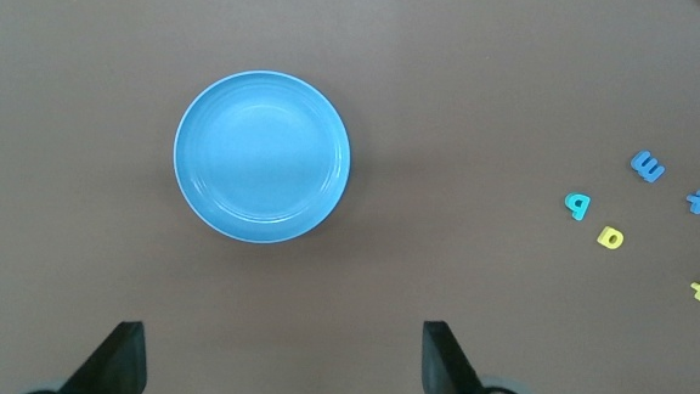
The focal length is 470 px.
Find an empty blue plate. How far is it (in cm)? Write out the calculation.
Location: (264, 157)
Edge pixels: (199, 94), (323, 218)
Size in pixels = sqrt((323 - 199)^2 + (218 - 94)^2) = 175 px
Actual size ≈ 19.7 cm
Distance from the camera = focal length * actual size / size in pixels = 470 * 19.7 / 175 = 52.9 cm
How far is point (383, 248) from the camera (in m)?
0.577
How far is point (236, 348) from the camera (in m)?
0.595
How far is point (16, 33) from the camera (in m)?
0.520
